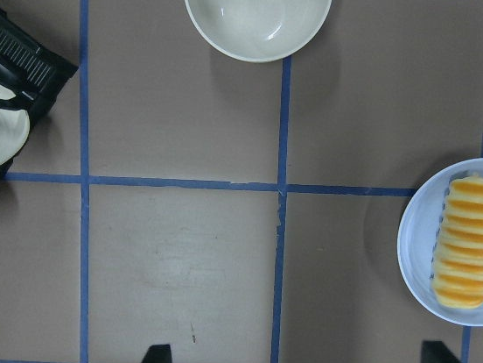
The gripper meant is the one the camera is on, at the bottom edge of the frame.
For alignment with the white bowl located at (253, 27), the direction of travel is left.
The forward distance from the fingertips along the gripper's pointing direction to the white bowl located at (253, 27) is 33.2 centimetres.
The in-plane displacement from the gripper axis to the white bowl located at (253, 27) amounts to 2.5 centimetres to the left and 22.4 centimetres up.
